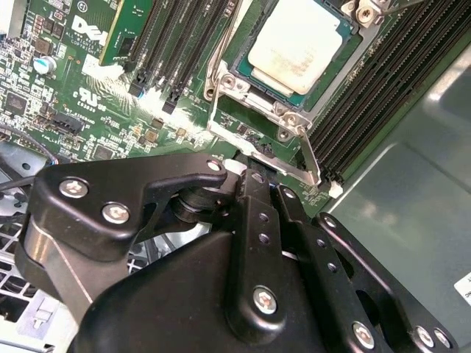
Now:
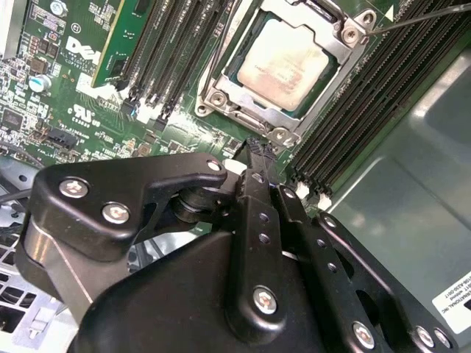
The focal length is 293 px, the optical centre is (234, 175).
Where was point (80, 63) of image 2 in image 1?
[86, 44]
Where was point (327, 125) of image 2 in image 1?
[339, 110]
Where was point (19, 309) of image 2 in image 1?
[23, 299]
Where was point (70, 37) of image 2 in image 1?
[76, 17]
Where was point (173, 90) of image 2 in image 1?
[182, 72]
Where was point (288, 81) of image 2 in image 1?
[300, 62]
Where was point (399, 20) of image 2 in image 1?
out of view
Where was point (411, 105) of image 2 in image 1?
[426, 89]
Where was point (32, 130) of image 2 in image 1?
[36, 115]
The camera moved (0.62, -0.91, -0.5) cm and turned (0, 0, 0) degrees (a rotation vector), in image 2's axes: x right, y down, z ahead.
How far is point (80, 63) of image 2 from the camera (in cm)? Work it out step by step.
In image 1: (86, 44)
Lens distortion: small
With the camera's turn undone = (86, 44) rotated by (0, 0, 0) degrees = (86, 44)
Parallax in y = 44 - 63 = -19 px
Pixels from centre = 44 - 175 = -131 px
Depth = (focal length · move down - pixels from centre · move ahead) / parallax = (293 · (-0.91) - (-131) · (-0.5)) / (-19) = (-266.63 - 65.5) / (-19) = -332.13 / (-19) = 17.5 cm
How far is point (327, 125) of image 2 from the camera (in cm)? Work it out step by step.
In image 1: (339, 110)
Lens distortion: small
With the camera's turn undone = (339, 110) rotated by (0, 0, 0) degrees = (339, 110)
Parallax in y = 110 - 125 = -15 px
Pixels from centre = 110 - 175 = -65 px
Depth = (focal length · move down - pixels from centre · move ahead) / parallax = (293 · (-0.91) - (-65) · (-0.5)) / (-15) = (-266.63 - 32.5) / (-15) = -299.13 / (-15) = 19.9 cm
